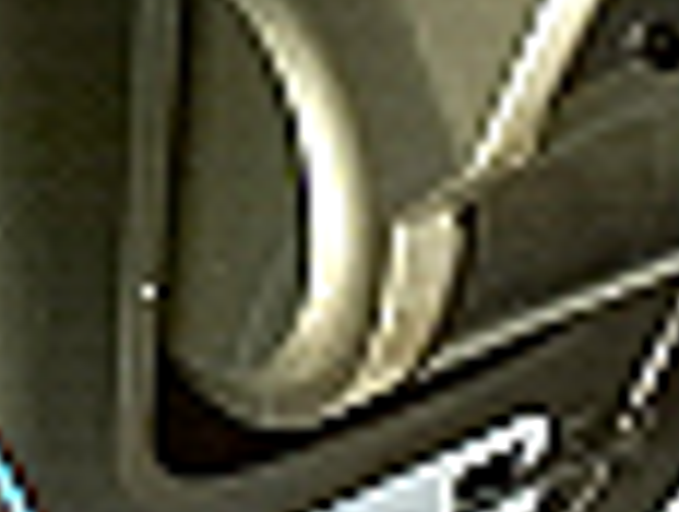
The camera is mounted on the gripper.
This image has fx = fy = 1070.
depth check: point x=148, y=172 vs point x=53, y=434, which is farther Point x=53, y=434.
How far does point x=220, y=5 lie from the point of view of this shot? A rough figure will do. 216 millimeters.
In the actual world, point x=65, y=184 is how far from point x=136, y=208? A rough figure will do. 18 millimeters.
